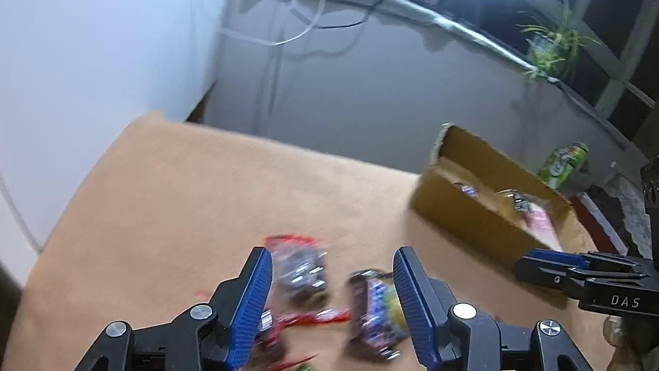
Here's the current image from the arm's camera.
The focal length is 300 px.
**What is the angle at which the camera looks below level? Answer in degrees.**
around 39 deg

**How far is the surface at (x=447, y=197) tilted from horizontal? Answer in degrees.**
around 84 deg

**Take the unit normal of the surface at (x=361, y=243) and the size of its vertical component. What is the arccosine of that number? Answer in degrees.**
around 0 deg

